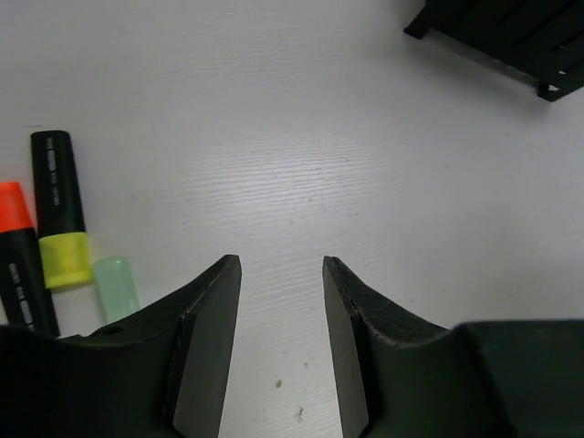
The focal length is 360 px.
Query: Tell me how far the end effector's fingertips are from the yellow cap. In m, please.
Result: The gap between the jaw tips and the yellow cap is about 0.159 m.
Query: How far ahead of the fingertips is the orange-capped black highlighter seen at (27, 300), measured along the gripper's pointing direction, in m?
Result: Along the gripper's pointing direction, the orange-capped black highlighter seen at (27, 300) lies ahead of the fingertips by 0.019 m.
Query: By how much, and which way, is the yellow-ended black highlighter seen at (59, 212) off to the side of the gripper, in m?
Result: Seen from the wrist camera, the yellow-ended black highlighter seen at (59, 212) is offset from the fingertips by 0.145 m to the left.
Query: From the jaws, how far left or right is the pastel green highlighter seen at (112, 274), in m?
Result: The horizontal offset in the image from the tool tip to the pastel green highlighter seen at (112, 274) is 0.115 m to the left.
Query: Lateral offset, tool tip to the orange-capped black highlighter seen at (27, 300), in m?
Result: Relative to the jaws, the side-to-side position of the orange-capped black highlighter seen at (27, 300) is 0.158 m to the left.
Query: How far should I advance the hand so its fingertips are level with the pastel green highlighter seen at (112, 274), in m?
Result: The pastel green highlighter seen at (112, 274) lies ahead of the gripper tips, along the gripper axis, by 0.041 m.
